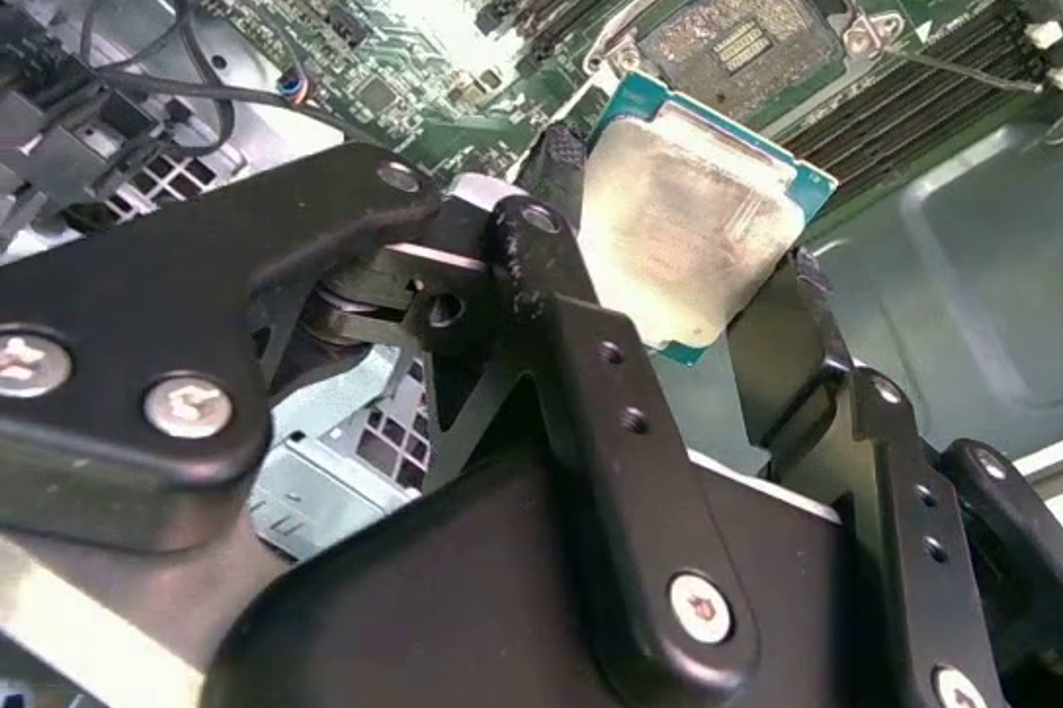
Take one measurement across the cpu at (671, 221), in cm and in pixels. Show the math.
True span ≈ 4.1 cm
Edges: (585, 172), (766, 276)
Apparent span = √((766 − 585)² + (276 − 172)²) = 209 px
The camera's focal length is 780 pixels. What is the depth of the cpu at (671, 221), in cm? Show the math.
Distance = focal length × true span ÷ apparent span = 780 × 4.1 ÷ 209 = 15.3 cm
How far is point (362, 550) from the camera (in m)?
0.061
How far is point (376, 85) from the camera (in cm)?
29.9
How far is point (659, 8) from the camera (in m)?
0.278
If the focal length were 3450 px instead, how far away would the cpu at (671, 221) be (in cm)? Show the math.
Distance = focal length × true span ÷ apparent span = 3450 × 4.1 ÷ 209 = 67.7 cm
